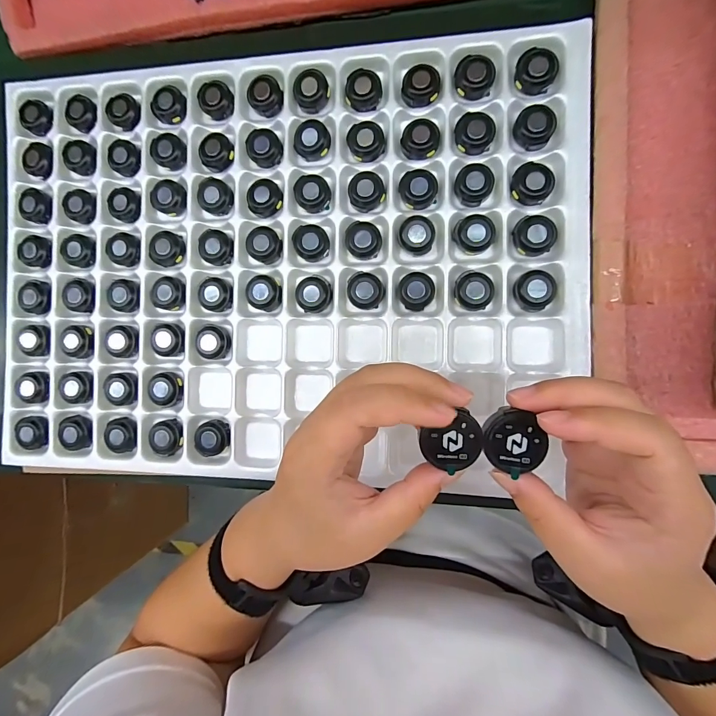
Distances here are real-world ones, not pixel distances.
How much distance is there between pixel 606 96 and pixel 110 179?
0.413 meters

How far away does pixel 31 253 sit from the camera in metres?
0.341

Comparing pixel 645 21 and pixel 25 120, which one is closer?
pixel 645 21

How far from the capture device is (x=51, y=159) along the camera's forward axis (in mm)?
336

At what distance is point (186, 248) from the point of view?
0.321m

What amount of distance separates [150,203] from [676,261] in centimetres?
42.8

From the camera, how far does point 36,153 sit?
0.337 metres

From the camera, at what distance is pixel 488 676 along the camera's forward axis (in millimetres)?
207

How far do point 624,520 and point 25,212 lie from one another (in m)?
0.509

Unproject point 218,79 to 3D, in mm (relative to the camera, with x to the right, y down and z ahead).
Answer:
(-120, -241, 309)

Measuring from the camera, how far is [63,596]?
0.741 m

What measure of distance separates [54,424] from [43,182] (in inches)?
9.00

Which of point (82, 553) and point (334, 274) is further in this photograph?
point (82, 553)

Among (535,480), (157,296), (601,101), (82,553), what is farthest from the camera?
(82,553)

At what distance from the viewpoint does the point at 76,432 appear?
13.24 inches

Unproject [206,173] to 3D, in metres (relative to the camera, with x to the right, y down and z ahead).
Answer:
(-0.133, -0.163, 0.318)

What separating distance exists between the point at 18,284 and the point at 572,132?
49.5 centimetres

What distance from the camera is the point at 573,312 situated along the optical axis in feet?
0.888

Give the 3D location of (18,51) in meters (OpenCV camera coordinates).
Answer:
(-0.328, -0.298, 0.346)

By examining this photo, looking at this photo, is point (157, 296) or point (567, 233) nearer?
point (567, 233)

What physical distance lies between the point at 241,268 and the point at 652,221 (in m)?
0.320

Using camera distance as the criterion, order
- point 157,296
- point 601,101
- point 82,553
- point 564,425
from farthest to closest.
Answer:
1. point 82,553
2. point 157,296
3. point 601,101
4. point 564,425

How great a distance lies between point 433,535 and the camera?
33.7 centimetres
